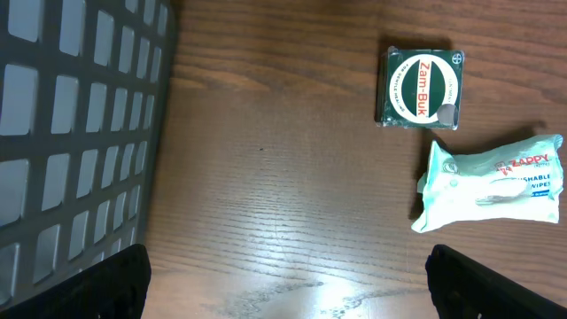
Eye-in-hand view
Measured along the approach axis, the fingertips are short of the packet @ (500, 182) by 12.4 cm.
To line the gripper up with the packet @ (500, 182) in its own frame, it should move 17.1 cm right and 4.3 cm down.
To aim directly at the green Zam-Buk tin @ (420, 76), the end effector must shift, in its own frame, up.
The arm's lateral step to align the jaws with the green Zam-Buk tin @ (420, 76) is 11.0 cm right.
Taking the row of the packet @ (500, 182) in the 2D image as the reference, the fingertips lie below it.
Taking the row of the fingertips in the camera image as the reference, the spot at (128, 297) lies below it.
